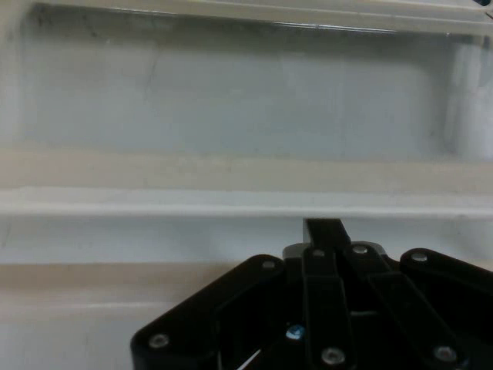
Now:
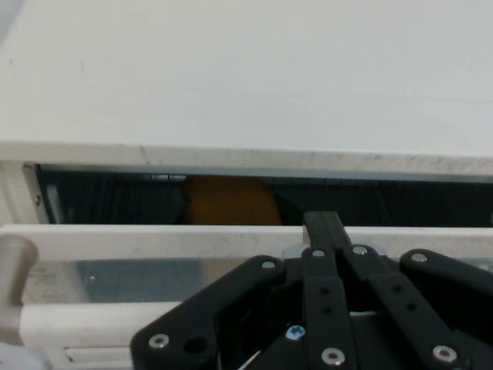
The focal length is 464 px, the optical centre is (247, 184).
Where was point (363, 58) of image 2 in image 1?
out of view
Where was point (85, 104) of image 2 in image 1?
out of view
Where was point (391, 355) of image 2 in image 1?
on the gripper
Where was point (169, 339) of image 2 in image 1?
on the gripper
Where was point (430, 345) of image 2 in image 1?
on the gripper
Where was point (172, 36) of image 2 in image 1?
out of view
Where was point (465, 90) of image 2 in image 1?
out of view
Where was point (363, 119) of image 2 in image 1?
out of view
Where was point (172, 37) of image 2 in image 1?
out of view
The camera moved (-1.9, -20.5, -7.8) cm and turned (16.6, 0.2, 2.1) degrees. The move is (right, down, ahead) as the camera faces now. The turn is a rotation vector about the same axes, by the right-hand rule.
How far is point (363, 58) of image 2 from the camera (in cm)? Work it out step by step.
In image 1: out of view, so can't triangulate
Estimated depth ≈ 33.8 cm
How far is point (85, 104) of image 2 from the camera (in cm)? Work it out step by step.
In image 1: out of view, so can't triangulate
Estimated depth ≈ 27.2 cm
